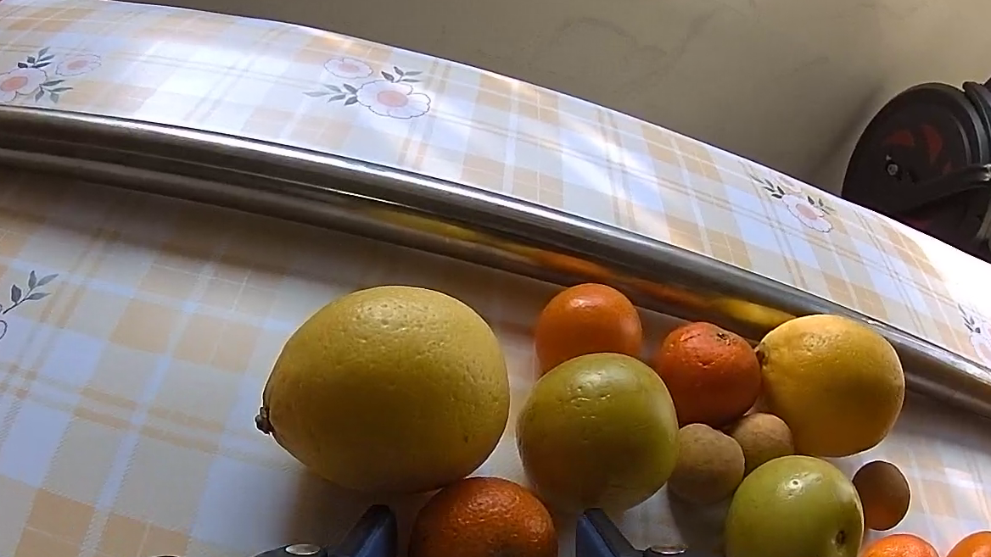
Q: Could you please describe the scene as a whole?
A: Several round fruits in different colours are gathered on a pale checked covering decorated with flowers. A shiny metal bar runs diagonally behind them and reflects some of their colours. A plain wall and a dark, rounded object are visible in the background.
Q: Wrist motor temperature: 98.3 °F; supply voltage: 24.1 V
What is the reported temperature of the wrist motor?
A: The reported wrist motor temperature is 98.3 °F.
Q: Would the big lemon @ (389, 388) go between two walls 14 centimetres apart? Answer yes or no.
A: yes
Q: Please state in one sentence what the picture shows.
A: The picture shows an assortment of yellow, green, orange and brown round fruits on a checked, floral-patterned surface, with a shiny metal bar behind them.
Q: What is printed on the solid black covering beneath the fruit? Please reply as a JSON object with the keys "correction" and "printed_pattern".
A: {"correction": "The covering is not solid black; it is pale with orange-toned checks.", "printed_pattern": "checks and flowers with leaves"}
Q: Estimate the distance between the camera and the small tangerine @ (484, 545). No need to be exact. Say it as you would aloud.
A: fifteen centimetres
